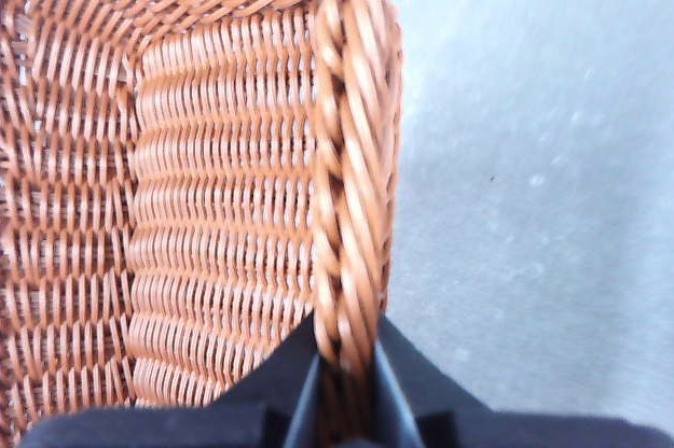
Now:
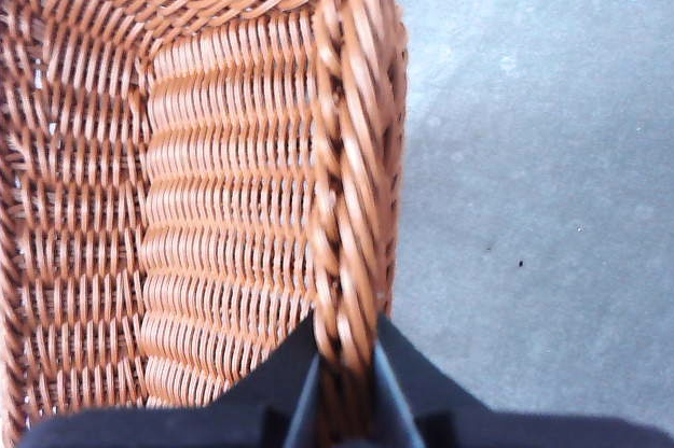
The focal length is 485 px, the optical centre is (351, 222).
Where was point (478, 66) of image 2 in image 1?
hidden
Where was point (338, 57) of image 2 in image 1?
moved
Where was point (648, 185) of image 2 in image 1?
[469, 333]
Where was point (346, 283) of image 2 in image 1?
moved
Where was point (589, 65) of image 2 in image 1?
[424, 224]
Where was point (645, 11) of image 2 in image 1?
[464, 180]
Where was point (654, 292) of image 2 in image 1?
hidden
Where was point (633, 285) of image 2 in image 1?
hidden
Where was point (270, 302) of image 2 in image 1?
moved
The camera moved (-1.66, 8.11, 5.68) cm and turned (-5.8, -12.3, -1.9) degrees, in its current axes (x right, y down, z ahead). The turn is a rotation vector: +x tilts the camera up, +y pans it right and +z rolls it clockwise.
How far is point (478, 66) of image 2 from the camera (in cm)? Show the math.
Same point in image 1: hidden, so can't triangulate
Estimated depth ≈ 41.2 cm
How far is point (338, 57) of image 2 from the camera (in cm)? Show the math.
Same point in image 1: it moved, so can't triangulate
Estimated depth ≈ 10.2 cm
